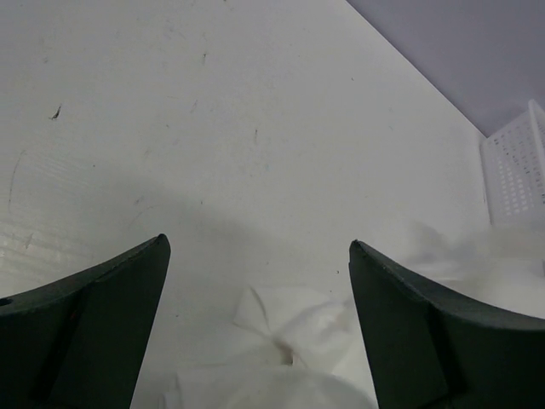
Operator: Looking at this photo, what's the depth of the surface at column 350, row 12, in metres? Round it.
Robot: ~0.50 metres
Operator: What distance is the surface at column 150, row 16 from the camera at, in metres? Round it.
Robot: ~0.29 metres
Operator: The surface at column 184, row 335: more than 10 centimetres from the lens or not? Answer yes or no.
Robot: yes
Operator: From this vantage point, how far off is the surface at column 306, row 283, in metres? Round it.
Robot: ~0.32 metres
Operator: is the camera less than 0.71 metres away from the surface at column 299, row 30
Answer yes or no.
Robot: yes
